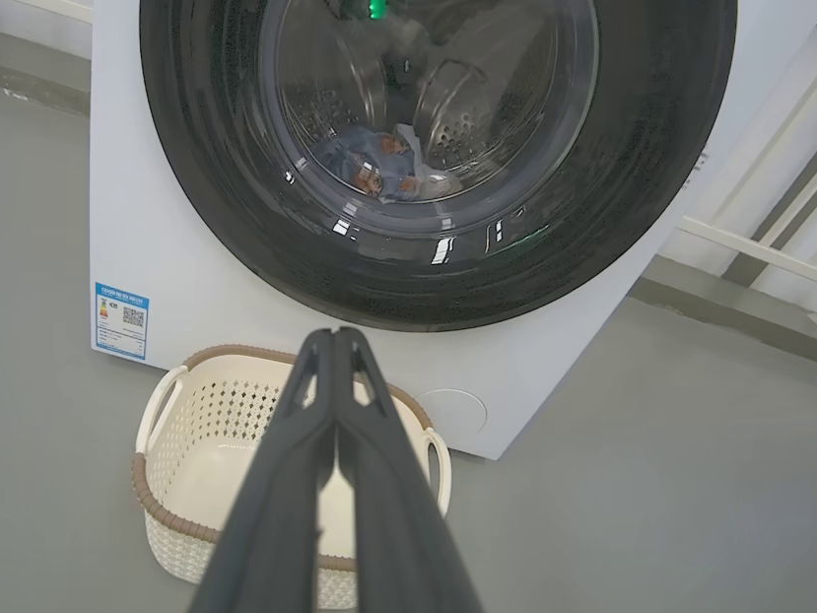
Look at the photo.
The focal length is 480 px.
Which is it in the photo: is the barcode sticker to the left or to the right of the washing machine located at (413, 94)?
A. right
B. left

B

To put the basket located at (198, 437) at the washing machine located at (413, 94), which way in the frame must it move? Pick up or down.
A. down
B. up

B

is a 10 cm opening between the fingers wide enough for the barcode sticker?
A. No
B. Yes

B

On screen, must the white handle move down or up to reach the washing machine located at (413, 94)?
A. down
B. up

B

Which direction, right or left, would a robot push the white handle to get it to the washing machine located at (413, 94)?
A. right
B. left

A

